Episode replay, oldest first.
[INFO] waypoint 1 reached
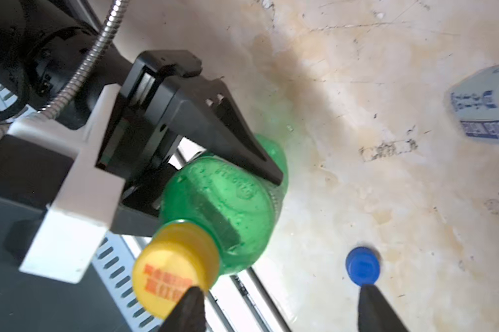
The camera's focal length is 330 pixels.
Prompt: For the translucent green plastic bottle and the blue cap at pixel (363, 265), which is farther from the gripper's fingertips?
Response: the blue cap

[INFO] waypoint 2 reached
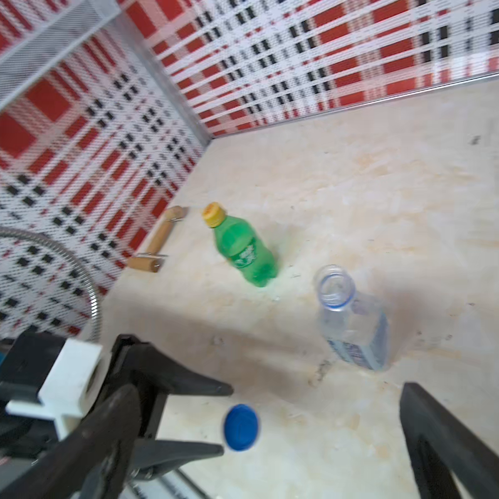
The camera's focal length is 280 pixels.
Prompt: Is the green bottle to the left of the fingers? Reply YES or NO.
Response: YES

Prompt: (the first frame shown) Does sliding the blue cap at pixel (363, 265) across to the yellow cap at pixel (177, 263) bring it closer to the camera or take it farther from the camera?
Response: closer

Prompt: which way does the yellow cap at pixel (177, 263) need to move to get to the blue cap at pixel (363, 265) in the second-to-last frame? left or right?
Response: right

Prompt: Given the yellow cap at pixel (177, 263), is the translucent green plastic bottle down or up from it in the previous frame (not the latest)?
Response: up

